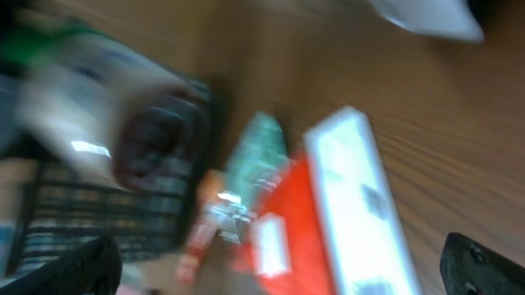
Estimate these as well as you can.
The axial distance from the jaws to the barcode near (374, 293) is 0.115m.
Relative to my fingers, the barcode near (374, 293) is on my right.
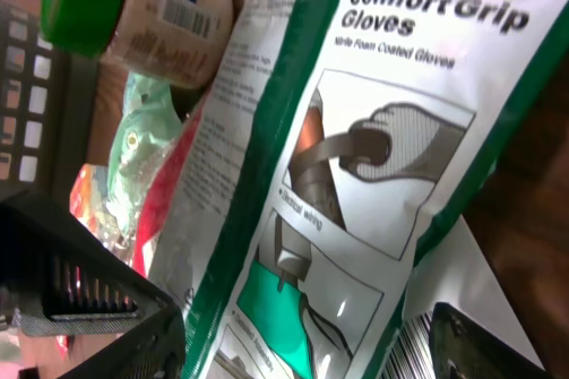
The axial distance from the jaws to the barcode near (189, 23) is 0.141m.
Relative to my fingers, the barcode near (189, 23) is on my left.
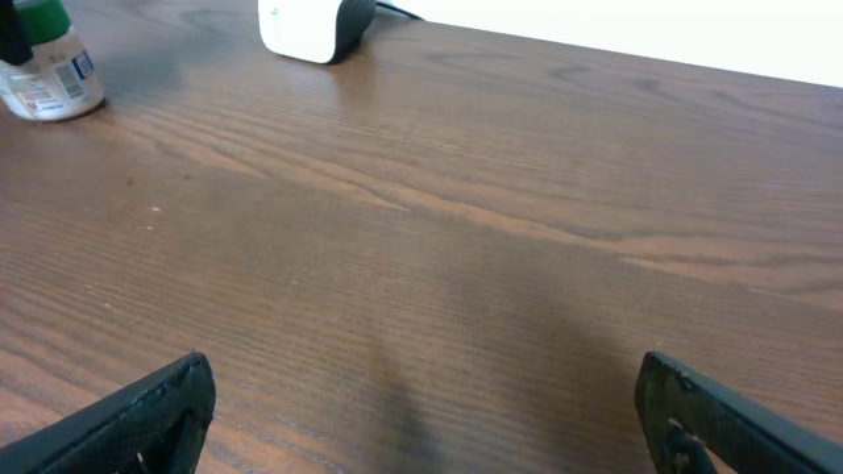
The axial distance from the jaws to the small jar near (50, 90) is 0.280m.
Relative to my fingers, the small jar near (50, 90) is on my left.
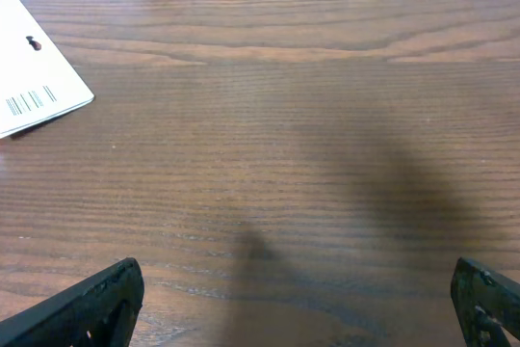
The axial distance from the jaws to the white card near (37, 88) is 0.160m.
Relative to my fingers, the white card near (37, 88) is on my left.
